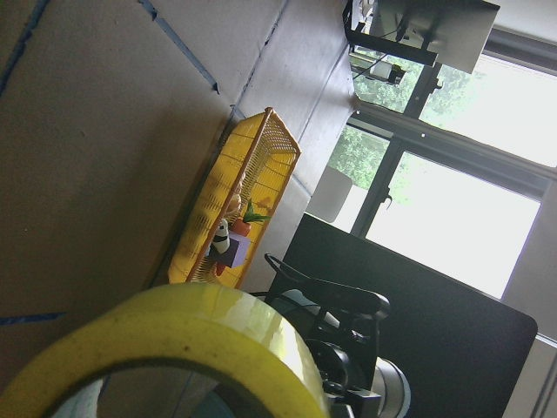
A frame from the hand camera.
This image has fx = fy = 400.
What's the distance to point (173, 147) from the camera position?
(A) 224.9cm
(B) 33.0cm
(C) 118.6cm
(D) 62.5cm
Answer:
D
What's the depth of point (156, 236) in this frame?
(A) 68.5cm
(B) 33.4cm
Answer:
A
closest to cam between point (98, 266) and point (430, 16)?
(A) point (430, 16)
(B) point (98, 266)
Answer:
B
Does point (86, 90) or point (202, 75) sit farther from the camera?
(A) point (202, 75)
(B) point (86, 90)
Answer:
A
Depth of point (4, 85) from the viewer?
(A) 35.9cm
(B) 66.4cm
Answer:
A
